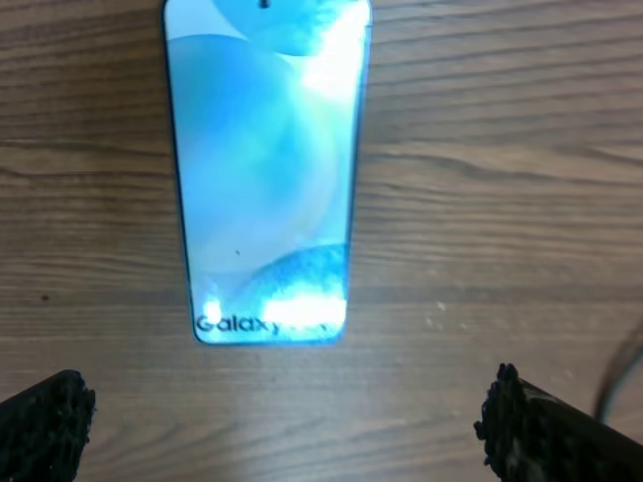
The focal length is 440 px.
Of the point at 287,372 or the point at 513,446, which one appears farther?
the point at 287,372

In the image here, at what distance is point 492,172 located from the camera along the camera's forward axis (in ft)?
0.66

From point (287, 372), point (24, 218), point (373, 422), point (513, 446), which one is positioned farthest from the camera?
point (373, 422)

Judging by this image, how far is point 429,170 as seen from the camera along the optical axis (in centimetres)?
19.8

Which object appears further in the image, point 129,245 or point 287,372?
point 287,372

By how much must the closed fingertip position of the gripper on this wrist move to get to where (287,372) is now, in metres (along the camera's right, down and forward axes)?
(-0.012, 0.039, 0.145)

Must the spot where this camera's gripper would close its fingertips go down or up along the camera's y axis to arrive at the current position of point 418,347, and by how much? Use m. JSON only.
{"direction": "down", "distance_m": 0.024}

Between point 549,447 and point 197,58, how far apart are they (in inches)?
6.21

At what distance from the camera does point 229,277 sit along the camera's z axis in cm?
20.0

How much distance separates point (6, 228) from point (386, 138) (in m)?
0.17

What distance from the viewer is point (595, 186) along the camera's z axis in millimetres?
210

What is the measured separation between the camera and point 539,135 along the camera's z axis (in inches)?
7.73

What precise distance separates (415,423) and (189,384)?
13.8 cm

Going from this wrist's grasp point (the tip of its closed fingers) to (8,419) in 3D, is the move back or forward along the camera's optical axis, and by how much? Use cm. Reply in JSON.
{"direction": "back", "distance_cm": 2.7}

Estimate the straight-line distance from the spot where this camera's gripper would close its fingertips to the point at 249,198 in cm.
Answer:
10.6

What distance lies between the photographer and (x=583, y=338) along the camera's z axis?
251 mm

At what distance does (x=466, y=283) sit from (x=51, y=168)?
0.20 meters

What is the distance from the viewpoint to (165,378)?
0.766 ft

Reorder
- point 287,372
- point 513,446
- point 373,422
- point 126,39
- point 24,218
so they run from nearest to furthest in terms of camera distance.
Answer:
point 513,446
point 126,39
point 24,218
point 287,372
point 373,422

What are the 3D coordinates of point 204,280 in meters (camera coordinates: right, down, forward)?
(-0.055, 0.018, 0.199)

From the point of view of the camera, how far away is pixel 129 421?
24.4 cm

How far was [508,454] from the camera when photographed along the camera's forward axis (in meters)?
0.09

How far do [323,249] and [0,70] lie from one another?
0.15 metres

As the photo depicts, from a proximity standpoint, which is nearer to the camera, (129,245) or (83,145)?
(83,145)

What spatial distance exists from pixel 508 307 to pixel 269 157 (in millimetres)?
150

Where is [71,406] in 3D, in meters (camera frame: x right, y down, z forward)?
(-0.051, 0.034, 0.086)

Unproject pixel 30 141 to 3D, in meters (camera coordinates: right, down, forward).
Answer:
(-0.121, -0.041, 0.172)
